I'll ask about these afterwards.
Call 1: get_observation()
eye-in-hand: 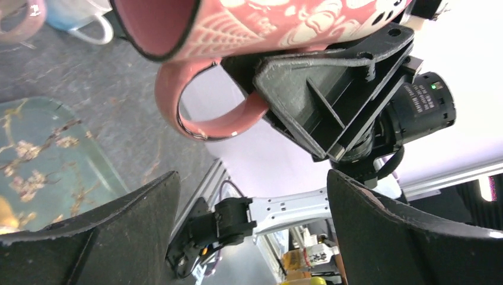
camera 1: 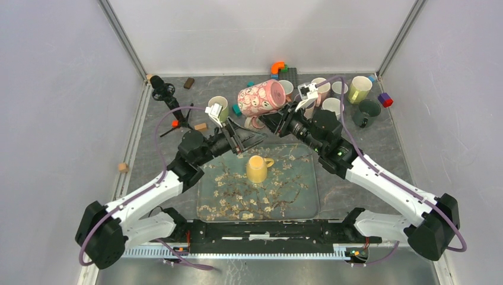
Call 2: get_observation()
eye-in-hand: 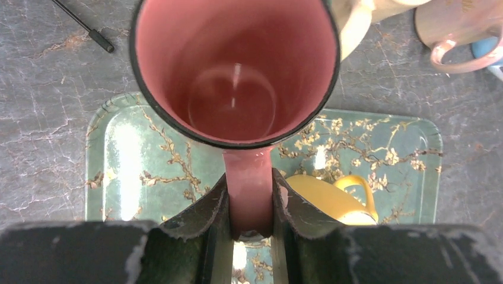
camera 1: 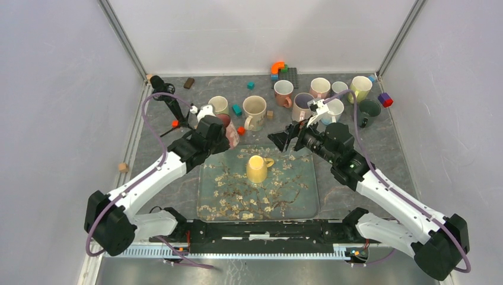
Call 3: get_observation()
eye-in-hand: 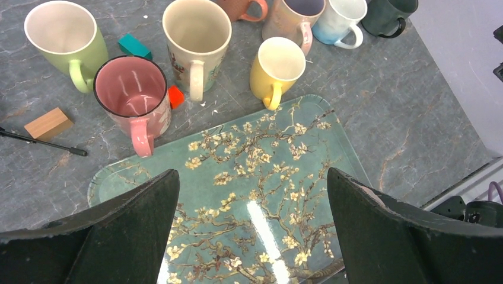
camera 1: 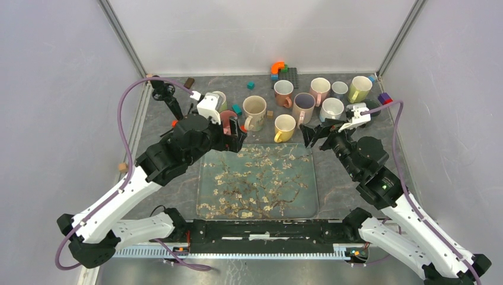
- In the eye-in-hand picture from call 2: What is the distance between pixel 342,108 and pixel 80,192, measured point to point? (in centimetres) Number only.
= 30.7
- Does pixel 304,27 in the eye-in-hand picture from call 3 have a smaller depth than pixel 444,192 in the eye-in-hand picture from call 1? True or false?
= true
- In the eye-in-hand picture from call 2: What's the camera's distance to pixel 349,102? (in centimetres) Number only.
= 33.3
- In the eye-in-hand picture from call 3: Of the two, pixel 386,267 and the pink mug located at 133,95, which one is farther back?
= pink mug located at 133,95
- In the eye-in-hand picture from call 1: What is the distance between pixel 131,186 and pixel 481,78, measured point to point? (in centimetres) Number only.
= 84.9
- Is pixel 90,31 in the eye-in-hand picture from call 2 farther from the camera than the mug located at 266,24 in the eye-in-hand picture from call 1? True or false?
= true
